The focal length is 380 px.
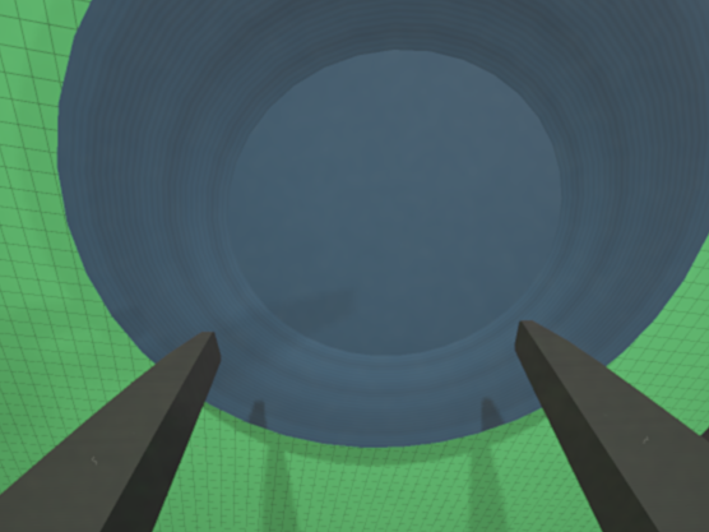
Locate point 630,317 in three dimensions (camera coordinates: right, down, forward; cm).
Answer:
(11.9, 2.2, 16.2)

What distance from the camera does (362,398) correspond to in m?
0.19

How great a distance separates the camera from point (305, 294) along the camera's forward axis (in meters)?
0.17

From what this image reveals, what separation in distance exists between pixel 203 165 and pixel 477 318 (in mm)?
133

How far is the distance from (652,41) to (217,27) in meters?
0.13

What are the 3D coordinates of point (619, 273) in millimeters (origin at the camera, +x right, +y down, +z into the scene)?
(110, 3, 155)

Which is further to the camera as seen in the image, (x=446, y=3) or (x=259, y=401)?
(x=259, y=401)

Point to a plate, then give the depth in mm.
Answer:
(392, 167), 141 mm

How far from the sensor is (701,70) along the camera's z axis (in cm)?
11.1

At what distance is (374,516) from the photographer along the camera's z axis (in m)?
0.28

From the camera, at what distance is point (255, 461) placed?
239 millimetres

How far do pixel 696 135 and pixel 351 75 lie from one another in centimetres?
11.7

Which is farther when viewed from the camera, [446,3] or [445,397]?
[445,397]

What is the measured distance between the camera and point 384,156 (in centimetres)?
13.8

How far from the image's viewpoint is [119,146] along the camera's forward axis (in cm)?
12.4

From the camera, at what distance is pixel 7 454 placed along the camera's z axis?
0.23 meters

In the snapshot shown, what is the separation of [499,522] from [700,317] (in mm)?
201

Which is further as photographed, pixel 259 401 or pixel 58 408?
pixel 58 408
